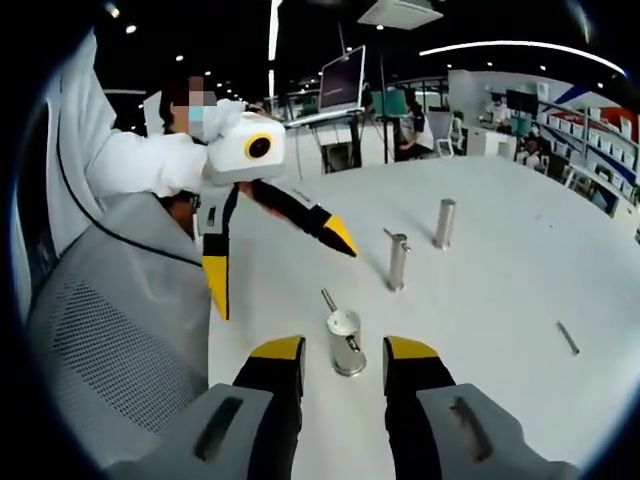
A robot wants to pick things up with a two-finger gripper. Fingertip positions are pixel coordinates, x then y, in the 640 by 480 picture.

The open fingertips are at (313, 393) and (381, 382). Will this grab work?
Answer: No

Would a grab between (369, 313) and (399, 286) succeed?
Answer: No

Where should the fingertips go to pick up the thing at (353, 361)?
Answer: [[317, 350], [378, 342]]

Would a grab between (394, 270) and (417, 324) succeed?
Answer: No

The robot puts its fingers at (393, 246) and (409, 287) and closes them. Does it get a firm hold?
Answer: Yes

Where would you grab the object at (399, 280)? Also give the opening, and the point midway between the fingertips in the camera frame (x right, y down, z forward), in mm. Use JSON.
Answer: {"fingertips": [[378, 262], [420, 266]], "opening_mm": 40, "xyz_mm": [63, 19, 195]}

